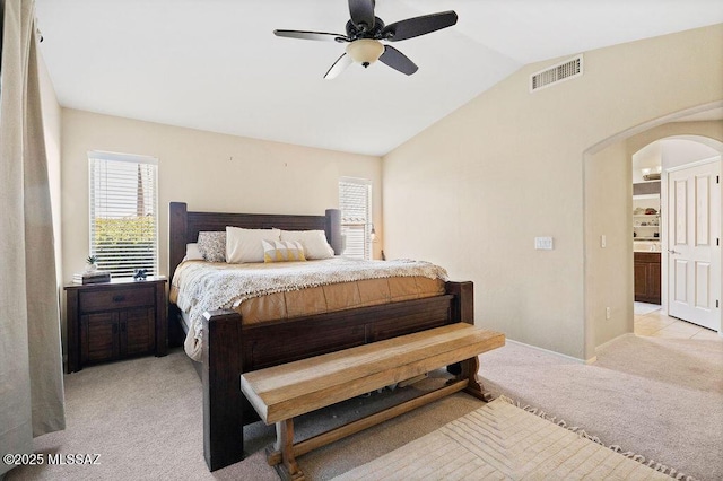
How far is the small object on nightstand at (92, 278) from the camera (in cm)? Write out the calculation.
Opposite edges: (73, 279), (110, 276)
Real span ~ 35.9 cm
Apparent span = sqrt((110 - 73)**2 + (279 - 276)**2) = 37 px
Focal length ~ 320 px
Distance = focal length * real span / apparent span = 320 * 35.9 / 37 = 310.5 cm
